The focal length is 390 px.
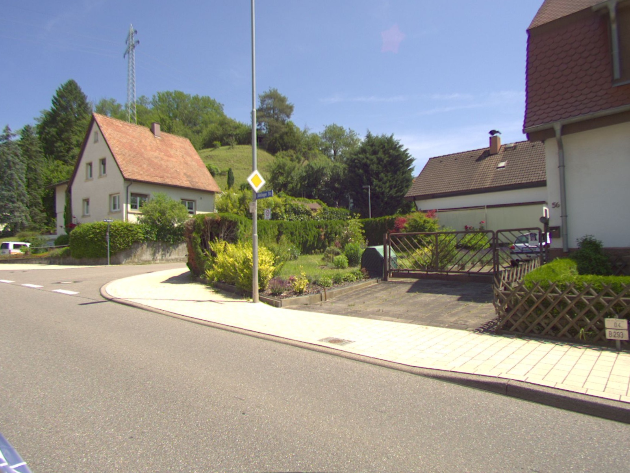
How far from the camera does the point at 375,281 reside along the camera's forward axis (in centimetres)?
1226

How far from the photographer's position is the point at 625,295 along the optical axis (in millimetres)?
5023

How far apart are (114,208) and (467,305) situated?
90.9 ft

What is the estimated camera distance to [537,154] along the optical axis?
2748cm

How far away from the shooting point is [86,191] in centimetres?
3043

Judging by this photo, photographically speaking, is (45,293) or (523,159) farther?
(523,159)

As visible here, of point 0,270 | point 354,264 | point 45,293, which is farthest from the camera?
point 0,270

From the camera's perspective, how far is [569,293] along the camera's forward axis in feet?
18.2

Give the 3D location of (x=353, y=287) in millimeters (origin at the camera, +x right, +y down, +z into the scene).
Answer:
(1088, 1413, 11200)

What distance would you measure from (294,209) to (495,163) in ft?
54.4

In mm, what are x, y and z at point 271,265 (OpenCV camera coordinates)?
(-1110, 707, 9982)

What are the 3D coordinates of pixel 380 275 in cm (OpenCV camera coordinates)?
(209, 121, 1261)

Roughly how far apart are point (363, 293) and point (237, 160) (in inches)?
2191

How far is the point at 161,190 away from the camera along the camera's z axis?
29937mm

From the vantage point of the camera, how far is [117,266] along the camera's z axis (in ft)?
82.3

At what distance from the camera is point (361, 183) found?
1666 inches

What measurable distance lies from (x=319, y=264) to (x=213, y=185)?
2075 centimetres

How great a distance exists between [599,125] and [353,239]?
46.9 ft

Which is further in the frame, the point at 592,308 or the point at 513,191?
the point at 513,191

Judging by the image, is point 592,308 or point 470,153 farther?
point 470,153

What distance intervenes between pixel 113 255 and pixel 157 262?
115 inches

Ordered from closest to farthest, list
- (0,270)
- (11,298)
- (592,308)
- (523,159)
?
(592,308)
(11,298)
(0,270)
(523,159)

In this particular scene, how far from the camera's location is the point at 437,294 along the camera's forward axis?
982 centimetres
